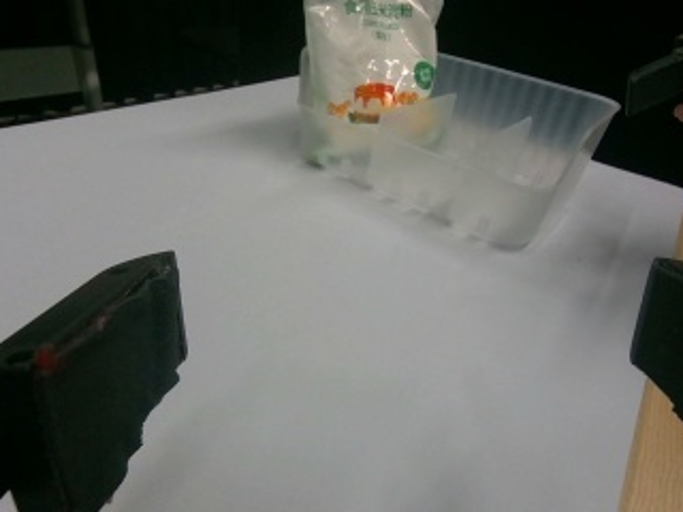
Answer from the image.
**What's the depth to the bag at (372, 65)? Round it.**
39 cm

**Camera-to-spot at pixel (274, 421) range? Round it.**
19 cm

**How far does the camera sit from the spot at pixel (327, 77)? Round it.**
39 cm

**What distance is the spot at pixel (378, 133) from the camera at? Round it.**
34 cm

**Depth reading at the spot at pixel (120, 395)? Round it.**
7 cm

